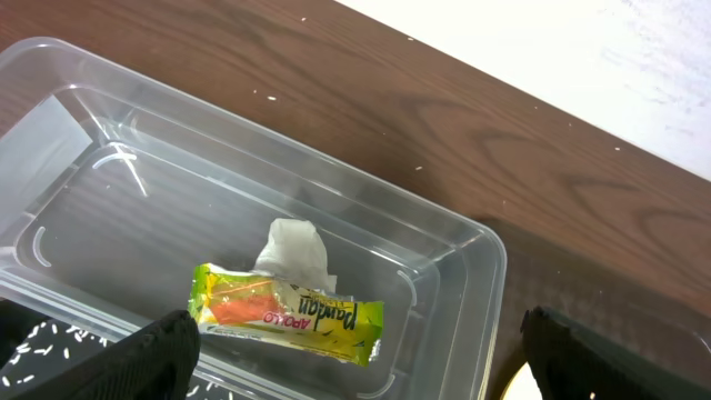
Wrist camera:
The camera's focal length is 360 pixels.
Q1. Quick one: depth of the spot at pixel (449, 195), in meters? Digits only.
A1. 0.359

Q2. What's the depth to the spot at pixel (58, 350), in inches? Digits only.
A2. 9.4

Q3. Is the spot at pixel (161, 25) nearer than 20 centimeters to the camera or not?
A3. no

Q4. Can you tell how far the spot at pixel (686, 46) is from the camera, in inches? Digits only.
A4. 13.6

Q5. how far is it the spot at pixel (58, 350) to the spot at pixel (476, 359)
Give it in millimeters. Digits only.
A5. 269

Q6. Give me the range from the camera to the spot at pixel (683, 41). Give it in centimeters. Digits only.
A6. 34.3

